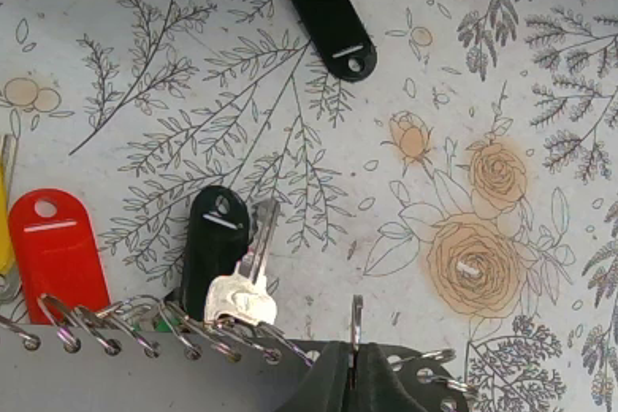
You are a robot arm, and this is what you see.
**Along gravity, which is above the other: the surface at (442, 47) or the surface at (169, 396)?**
the surface at (169, 396)

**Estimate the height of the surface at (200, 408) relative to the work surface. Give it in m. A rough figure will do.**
around 0.04 m

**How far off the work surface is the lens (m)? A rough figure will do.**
around 0.20 m

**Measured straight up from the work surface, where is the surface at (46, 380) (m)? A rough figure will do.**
around 0.03 m

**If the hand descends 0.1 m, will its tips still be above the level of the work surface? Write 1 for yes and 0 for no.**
0

